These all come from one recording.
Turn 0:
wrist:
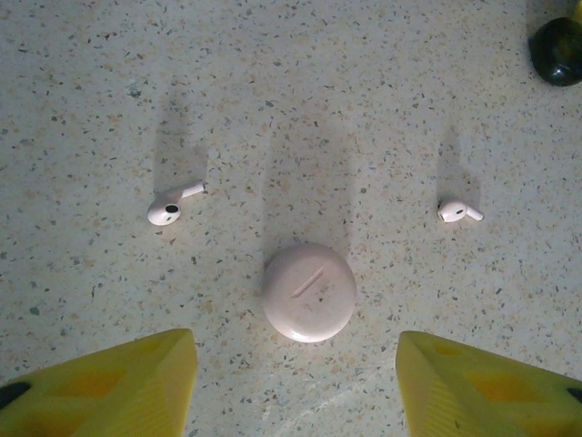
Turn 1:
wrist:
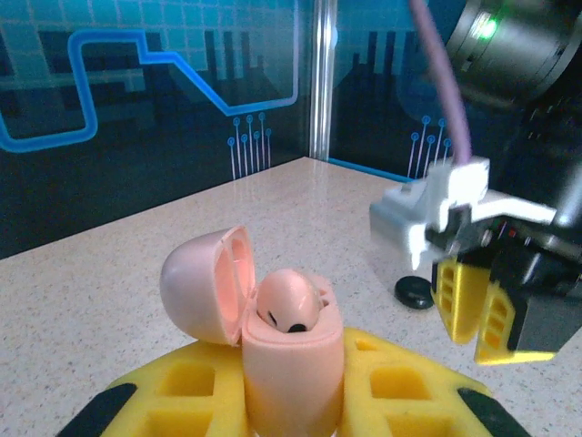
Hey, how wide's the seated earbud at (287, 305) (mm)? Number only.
14
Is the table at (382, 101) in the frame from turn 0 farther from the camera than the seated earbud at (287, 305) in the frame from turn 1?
Yes
